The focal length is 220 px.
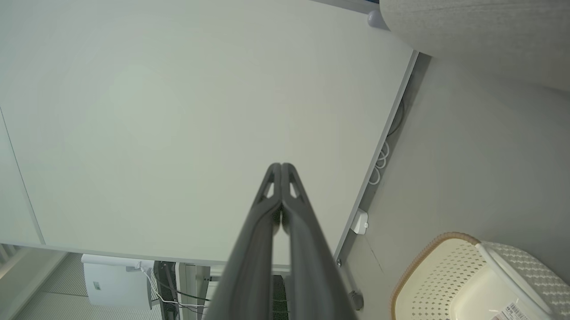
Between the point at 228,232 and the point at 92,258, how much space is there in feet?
1.969

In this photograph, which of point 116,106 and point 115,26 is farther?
point 116,106

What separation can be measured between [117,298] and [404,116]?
1451 millimetres

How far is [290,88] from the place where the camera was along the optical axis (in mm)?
624

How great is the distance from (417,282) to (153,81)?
2.626 ft

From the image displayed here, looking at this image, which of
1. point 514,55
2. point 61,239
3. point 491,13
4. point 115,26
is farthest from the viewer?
point 61,239

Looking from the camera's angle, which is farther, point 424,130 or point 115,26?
point 424,130

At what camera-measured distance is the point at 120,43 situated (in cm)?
53.4

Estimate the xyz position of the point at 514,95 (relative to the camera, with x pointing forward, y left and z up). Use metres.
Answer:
(0.412, -0.464, 0.126)

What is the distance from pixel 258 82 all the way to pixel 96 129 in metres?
0.491

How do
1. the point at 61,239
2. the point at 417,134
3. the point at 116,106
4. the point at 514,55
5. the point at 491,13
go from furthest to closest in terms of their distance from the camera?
the point at 61,239 > the point at 417,134 > the point at 116,106 > the point at 514,55 > the point at 491,13

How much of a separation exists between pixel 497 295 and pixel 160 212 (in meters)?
0.930

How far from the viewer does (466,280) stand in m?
0.440

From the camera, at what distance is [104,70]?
556mm

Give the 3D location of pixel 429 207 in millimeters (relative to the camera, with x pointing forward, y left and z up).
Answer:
(590, -401, -136)

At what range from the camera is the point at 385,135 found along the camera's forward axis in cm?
71.8

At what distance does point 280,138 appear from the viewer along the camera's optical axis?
688 millimetres

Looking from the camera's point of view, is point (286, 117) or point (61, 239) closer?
point (286, 117)

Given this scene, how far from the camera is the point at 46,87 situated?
0.556 metres

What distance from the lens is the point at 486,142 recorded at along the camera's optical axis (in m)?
0.461

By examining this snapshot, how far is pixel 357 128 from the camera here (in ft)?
2.291

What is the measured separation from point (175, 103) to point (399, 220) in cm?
77.1

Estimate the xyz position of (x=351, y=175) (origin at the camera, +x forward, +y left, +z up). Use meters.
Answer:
(0.775, -0.243, -0.061)
